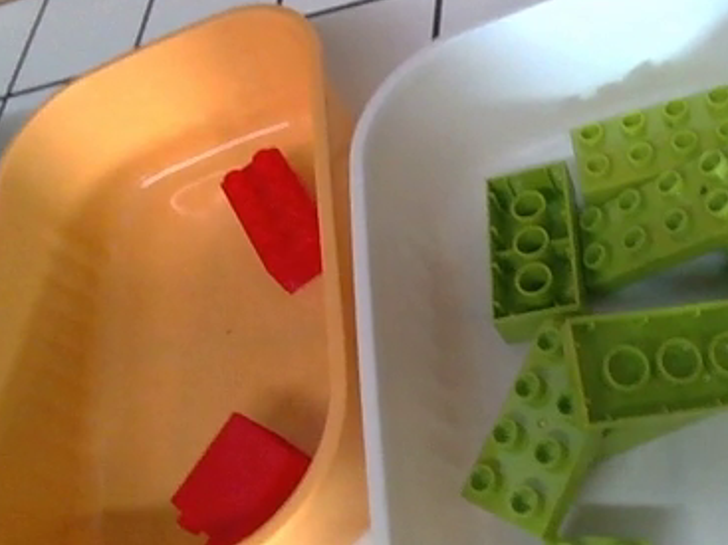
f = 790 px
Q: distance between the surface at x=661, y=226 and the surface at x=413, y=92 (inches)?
4.1 inches or so.
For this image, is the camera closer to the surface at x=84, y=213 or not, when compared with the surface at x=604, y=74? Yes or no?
No
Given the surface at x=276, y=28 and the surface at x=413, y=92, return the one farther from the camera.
Looks like the surface at x=276, y=28.
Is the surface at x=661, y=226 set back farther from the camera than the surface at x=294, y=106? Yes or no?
No
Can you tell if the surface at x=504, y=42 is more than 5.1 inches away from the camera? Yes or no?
Yes
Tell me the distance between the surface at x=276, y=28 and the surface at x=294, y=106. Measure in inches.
Somewhere around 1.8 inches.
